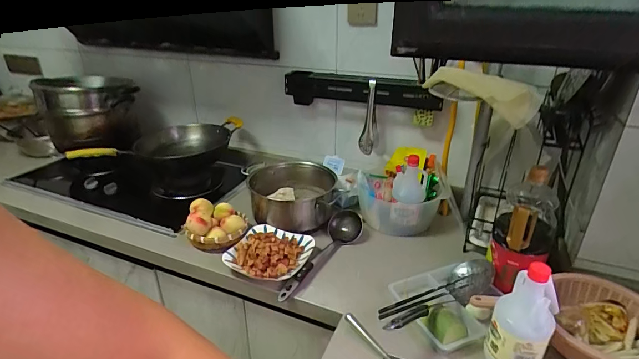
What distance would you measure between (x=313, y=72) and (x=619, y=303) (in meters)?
0.96

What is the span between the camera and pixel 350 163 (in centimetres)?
129.3

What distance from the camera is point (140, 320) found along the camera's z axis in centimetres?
28.2

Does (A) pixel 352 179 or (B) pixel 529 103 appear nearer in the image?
(B) pixel 529 103

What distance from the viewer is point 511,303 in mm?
618

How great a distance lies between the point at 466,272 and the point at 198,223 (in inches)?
25.27

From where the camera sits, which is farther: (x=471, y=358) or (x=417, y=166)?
(x=417, y=166)

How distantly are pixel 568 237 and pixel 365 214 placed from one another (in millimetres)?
505

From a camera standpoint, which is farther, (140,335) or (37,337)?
(140,335)

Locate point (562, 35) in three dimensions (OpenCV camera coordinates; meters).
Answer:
(0.359, -0.214, 0.552)

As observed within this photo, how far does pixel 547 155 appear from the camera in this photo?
84.9 centimetres

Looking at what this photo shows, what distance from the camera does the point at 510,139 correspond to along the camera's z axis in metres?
0.98

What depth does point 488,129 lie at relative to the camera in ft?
3.36

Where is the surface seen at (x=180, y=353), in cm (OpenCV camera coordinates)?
(-10.8, 13.6, 29.1)

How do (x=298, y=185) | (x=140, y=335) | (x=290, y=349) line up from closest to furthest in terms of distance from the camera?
(x=140, y=335) → (x=290, y=349) → (x=298, y=185)

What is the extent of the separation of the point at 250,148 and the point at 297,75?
40.0 centimetres

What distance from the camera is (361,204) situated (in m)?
1.07

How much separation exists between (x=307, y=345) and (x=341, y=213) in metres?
0.35

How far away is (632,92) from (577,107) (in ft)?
0.53

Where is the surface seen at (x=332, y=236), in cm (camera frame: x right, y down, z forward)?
(3.5, 15.1, 99.0)

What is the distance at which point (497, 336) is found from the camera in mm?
626

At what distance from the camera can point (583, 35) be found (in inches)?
22.10

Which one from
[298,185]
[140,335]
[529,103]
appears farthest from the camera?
[298,185]
